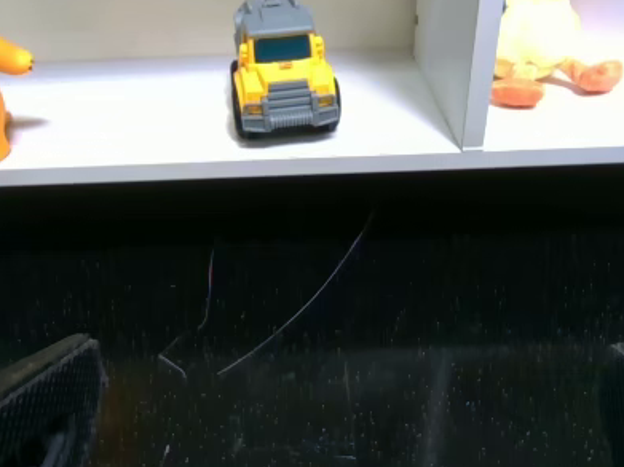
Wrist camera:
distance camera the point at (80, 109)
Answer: 0.374 m
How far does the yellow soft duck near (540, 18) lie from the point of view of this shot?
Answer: 0.368 m
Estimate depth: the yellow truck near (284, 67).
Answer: 0.314 m
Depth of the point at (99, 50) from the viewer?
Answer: 0.461 m
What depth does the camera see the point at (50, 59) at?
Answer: 0.466 m
